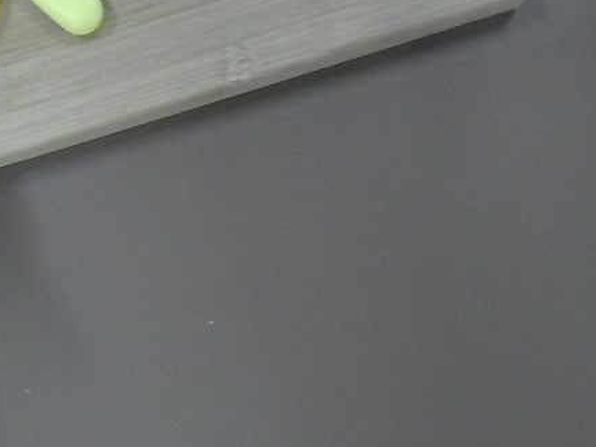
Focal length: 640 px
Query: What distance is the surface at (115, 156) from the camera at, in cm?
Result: Close to 32.2 centimeters.
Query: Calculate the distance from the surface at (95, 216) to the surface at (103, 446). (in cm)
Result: About 11.6 centimeters apart.
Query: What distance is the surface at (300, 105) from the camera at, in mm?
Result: It's roughly 323 millimeters from the lens.
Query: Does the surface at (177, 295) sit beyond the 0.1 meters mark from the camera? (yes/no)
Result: yes
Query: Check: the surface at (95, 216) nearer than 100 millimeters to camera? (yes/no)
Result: no
